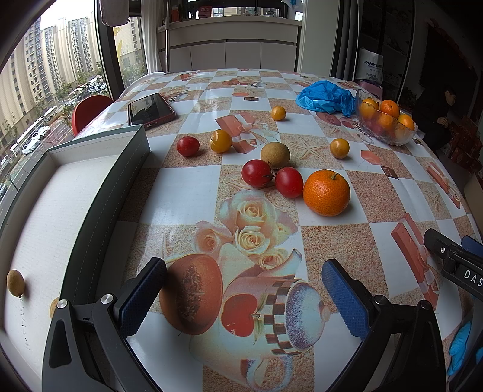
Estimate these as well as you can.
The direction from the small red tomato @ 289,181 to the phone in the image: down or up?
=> Up
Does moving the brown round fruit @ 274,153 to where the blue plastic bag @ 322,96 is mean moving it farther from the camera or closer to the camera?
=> Farther
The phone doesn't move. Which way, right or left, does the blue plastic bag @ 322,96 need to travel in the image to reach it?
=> Left
